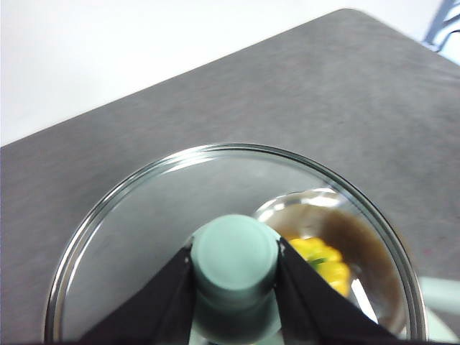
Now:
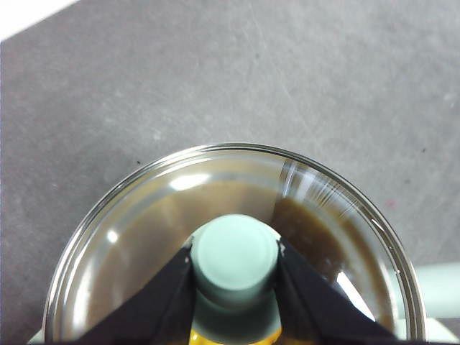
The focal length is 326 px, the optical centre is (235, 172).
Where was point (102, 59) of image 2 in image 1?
[229, 105]
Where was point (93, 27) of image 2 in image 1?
[225, 81]
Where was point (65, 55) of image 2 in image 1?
[204, 98]
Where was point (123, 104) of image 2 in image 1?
[241, 140]
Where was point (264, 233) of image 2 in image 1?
moved
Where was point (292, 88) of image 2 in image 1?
[364, 151]
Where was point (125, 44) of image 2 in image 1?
[246, 97]
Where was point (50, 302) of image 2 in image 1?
moved
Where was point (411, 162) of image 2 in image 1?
[449, 224]
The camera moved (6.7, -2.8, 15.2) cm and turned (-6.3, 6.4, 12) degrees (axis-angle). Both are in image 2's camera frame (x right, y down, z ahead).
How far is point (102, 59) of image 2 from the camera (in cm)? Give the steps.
Same point in image 1: (229, 105)
Lens distortion: small
With the camera's turn undone = (229, 105) rotated by (6.3, -6.4, -12) degrees = (174, 73)
Parallax in x = 174 − 102 = 72 px
Pixels from centre = 174 − 235 = -61 px
Depth = (focal length × move right − pixels from centre × move ahead) / parallax = (326 × 6.7 − (-61) × 15.2) / 72 = (2184.2 − (-927.2)) / 72 = 3111.4 / 72 = 43.2 cm
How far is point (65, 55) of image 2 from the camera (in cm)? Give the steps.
Same point in image 1: (204, 98)
Lens distortion: small
With the camera's turn undone = (204, 98) rotated by (6.3, -6.4, -12) degrees = (146, 70)
Parallax in x = 146 − 65 = 81 px
Pixels from centre = 146 − 235 = -89 px
Depth = (focal length × move right − pixels from centre × move ahead) / parallax = (326 × 6.7 − (-89) × 15.2) / 81 = (2184.2 − (-1352.8)) / 81 = 3537 / 81 = 43.7 cm
